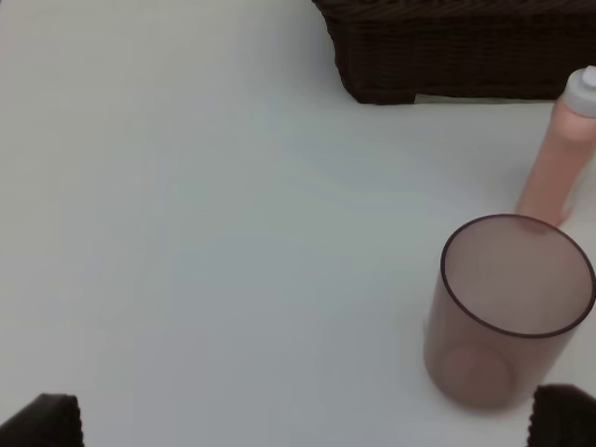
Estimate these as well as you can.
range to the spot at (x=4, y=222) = 47.8 cm.
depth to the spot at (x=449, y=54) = 50.6 cm.
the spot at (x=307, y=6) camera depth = 64.5 cm.
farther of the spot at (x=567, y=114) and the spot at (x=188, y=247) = The spot at (x=188, y=247).
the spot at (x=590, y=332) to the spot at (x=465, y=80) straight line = 21.0 cm.
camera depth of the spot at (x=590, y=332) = 41.6 cm.
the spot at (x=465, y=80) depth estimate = 53.0 cm.
